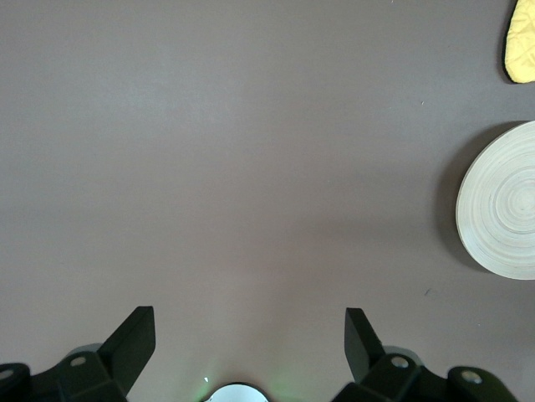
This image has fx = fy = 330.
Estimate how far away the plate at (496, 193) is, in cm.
64.0
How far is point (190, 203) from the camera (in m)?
0.64
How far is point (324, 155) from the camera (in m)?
0.61
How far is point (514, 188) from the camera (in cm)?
60.3
